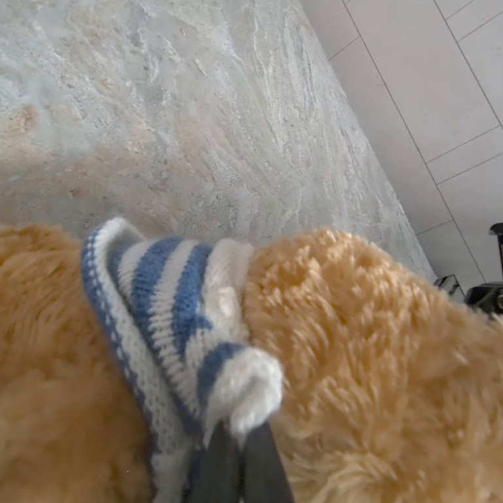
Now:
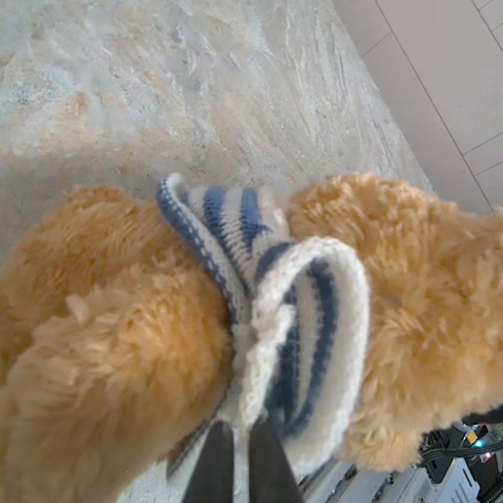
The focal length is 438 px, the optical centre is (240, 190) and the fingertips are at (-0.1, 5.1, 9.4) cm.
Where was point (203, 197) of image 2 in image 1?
[135, 267]
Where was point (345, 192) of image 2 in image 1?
[311, 274]
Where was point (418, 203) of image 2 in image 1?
[400, 301]
